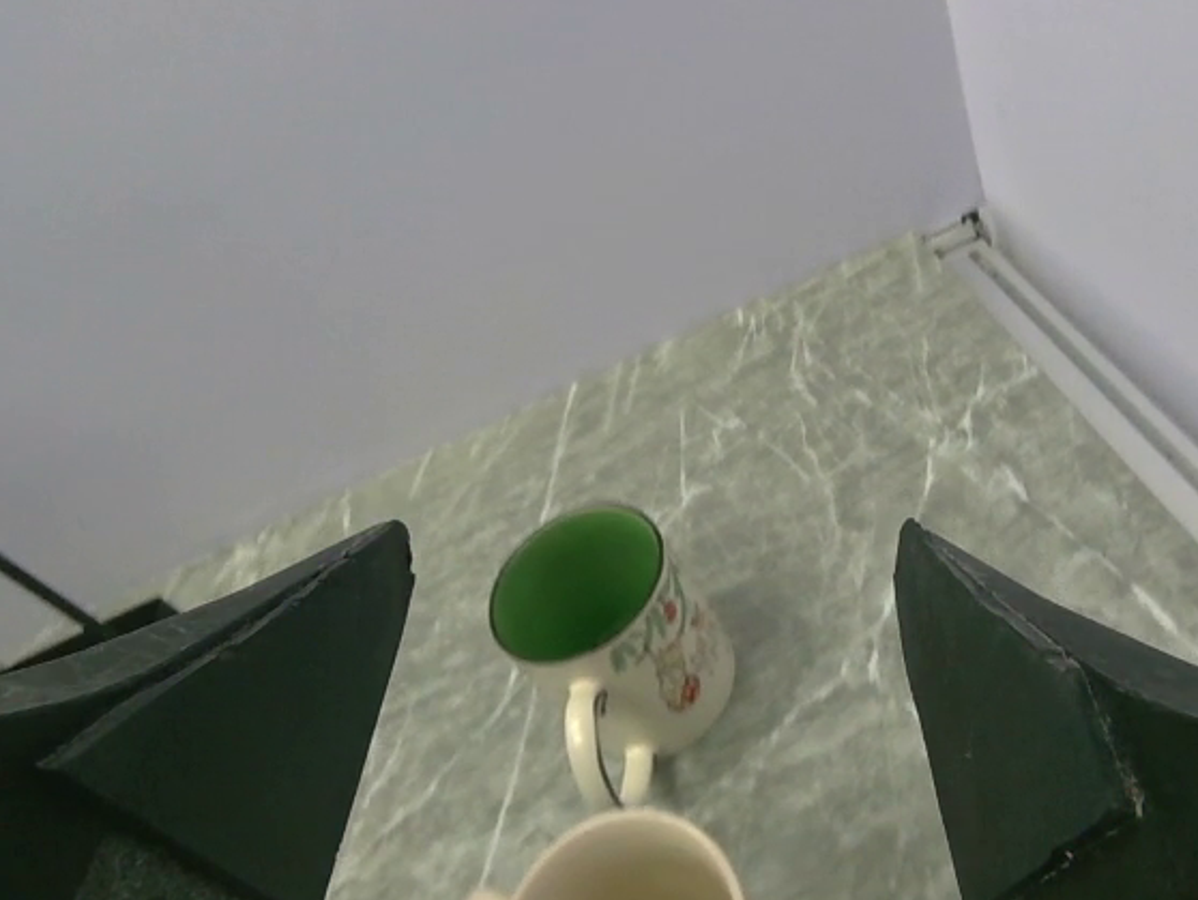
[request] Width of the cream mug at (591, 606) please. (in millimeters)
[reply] Around 91 mm, I'd say.
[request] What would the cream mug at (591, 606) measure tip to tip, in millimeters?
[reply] I'd say 144 mm.
